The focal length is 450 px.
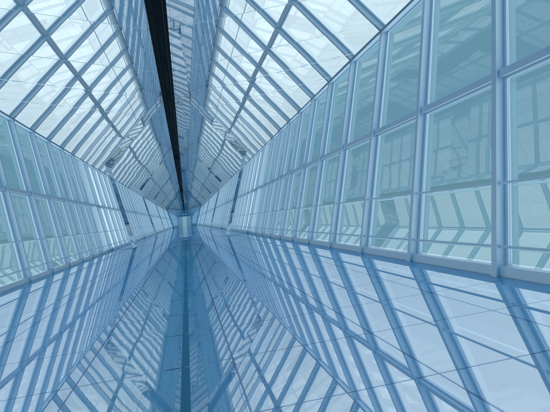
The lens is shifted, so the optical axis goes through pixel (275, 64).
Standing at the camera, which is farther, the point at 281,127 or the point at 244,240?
the point at 281,127

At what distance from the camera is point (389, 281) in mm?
5270

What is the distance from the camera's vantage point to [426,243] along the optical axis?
106 feet

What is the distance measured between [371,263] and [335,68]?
20.1 ft

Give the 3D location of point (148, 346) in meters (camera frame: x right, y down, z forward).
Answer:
(-1.02, 2.28, 3.67)

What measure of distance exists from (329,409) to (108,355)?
2.19 m

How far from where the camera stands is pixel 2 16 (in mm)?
6406

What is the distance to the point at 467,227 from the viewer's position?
35952mm

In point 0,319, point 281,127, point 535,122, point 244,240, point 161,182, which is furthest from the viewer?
point 535,122

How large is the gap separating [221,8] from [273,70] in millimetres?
4270

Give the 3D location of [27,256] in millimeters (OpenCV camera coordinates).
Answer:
(-12782, 9918, 23500)

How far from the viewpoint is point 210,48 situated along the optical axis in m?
7.80

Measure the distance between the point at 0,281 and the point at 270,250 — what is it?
19118 mm

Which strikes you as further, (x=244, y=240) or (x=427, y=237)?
(x=427, y=237)

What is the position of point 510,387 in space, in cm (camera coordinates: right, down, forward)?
(111, 153, 215)

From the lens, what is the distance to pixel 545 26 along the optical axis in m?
48.9

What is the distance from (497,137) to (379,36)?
17.3 feet

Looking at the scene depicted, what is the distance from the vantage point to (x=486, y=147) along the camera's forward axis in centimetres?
4066

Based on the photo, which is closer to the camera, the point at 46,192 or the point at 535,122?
the point at 46,192

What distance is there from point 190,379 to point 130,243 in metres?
22.1

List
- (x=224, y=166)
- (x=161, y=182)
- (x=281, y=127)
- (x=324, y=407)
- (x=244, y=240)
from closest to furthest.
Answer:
1. (x=324, y=407)
2. (x=244, y=240)
3. (x=281, y=127)
4. (x=224, y=166)
5. (x=161, y=182)

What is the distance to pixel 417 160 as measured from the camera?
23.6ft

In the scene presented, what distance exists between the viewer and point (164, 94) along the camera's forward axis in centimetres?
1026
